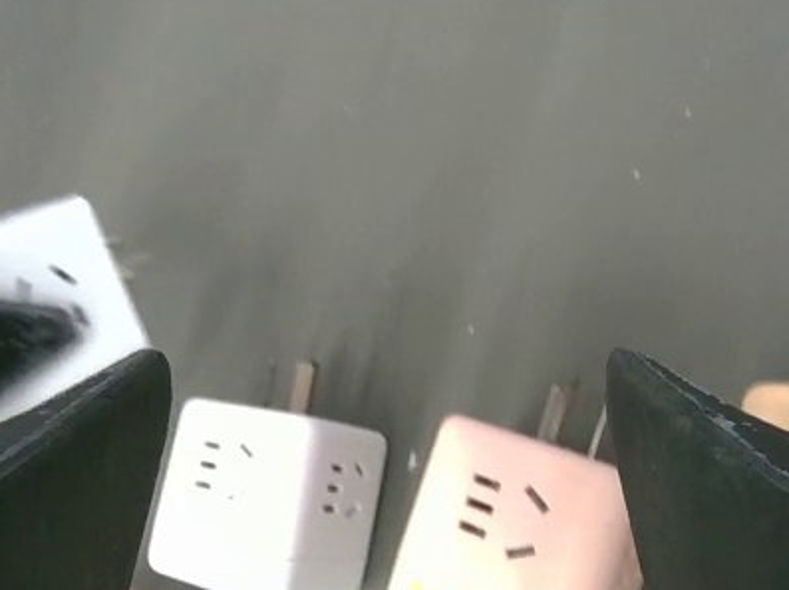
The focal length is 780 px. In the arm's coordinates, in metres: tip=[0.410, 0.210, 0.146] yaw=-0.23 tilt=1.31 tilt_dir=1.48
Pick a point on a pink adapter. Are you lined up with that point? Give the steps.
Pink adapter: pixel (517, 565)
Going straight down, the gripper lands at: (512, 432)
Offset right in the image ≈ 0.000 m
Offset up in the image ≈ -0.033 m
Image right, in the arm's axes = (cos(yaw), sin(yaw)) = (cos(-0.23), sin(-0.23)) = (0.974, -0.228)
Image up, in the arm's axes = (-sin(yaw), cos(yaw)) = (0.228, 0.974)
Move = offset right × image right + offset up × image up = 0.000 × (0.974, -0.228) + (-0.033) × (0.228, 0.974) = (-0.008, -0.032) m
Goal = tip + move = (0.410, 0.210) + (-0.008, -0.032) = (0.402, 0.178) m
Length of the move = √((-0.008)² + (-0.032)²) = 0.033 m
Lined up (within 0.02 m)? 0.033 ≥ 0.02, so no
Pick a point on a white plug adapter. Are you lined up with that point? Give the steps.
White plug adapter: pixel (269, 499)
Going straight down, the gripper lands at: (512, 432)
Offset right in the image ≈ -0.080 m
Offset up in the image ≈ -0.013 m
Image right, in the arm's axes = (cos(yaw), sin(yaw)) = (cos(-0.23), sin(-0.23)) = (0.974, -0.228)
Image up, in the arm's axes = (-sin(yaw), cos(yaw)) = (0.228, 0.974)
Move = offset right × image right + offset up × image up = -0.080 × (0.974, -0.228) + (-0.013) × (0.228, 0.974) = (-0.081, 0.006) m
Goal = tip + move = (0.410, 0.210) + (-0.081, 0.006) = (0.329, 0.216) m
Length of the move = √((-0.081)² + 0.006²) = 0.081 m
Lined up (within 0.02 m)? 0.081 ≥ 0.02, so no
